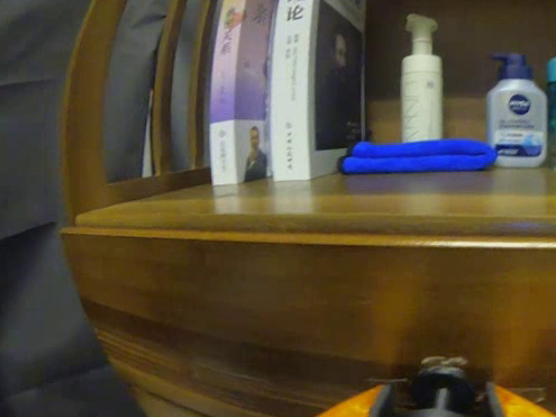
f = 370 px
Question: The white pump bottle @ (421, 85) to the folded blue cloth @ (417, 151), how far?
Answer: Roughly 3.9 inches in a straight line.

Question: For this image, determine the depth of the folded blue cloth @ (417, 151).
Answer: It's about 11.8 inches away.

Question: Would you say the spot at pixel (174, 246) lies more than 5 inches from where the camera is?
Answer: yes

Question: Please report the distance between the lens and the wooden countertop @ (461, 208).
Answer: Around 5.3 inches.

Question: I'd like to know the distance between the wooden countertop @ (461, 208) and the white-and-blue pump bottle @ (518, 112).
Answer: Approximately 9.3 inches.

